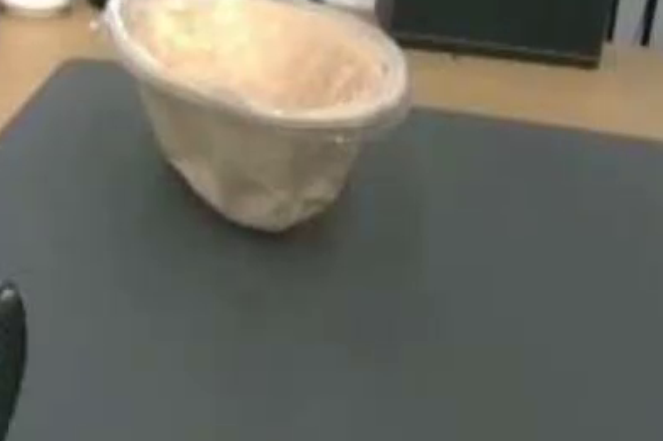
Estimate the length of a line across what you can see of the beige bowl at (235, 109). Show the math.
True size ~ 12.1 cm
Edges: (142, 102), (394, 123)
Size in the image = sqrt((394 - 142)**2 + (123 - 102)**2) = 253 px
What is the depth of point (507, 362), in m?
0.344
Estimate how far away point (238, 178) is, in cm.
38.9
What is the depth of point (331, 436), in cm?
29.0
